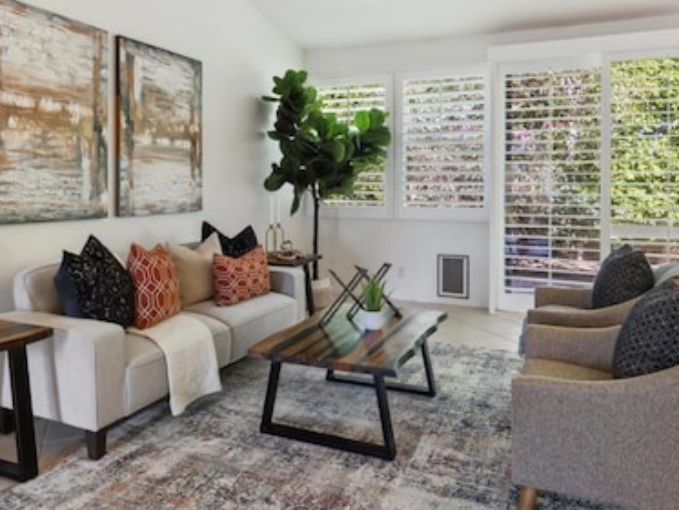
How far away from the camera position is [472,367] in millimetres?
4050

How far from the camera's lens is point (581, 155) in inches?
201

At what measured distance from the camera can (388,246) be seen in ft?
20.3

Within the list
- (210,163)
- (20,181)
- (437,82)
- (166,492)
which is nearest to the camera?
(166,492)

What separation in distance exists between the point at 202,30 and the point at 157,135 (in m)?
1.09

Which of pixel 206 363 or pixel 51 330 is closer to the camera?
pixel 51 330

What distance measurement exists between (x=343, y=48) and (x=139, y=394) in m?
4.52

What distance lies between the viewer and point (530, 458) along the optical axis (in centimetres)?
203

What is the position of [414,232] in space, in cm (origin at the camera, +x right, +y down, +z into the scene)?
(78, -26, 606)

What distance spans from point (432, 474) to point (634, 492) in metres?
0.90

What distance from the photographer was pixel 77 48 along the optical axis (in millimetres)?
3395

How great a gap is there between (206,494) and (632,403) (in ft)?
5.41

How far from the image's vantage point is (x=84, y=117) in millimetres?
3506

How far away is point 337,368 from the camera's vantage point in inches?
108

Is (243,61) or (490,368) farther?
(243,61)

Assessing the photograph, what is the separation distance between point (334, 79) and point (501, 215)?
236 centimetres

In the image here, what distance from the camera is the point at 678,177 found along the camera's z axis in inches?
190

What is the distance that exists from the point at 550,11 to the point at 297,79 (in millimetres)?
2359

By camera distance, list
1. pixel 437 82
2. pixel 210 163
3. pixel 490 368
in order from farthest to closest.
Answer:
pixel 437 82 > pixel 210 163 > pixel 490 368

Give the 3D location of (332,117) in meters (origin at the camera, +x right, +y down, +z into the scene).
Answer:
(-0.07, -1.35, 5.48)

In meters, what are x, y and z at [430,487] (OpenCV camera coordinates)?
(0.38, 0.96, 2.51)

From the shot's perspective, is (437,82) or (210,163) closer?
(210,163)

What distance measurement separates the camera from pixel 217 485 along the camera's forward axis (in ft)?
8.19
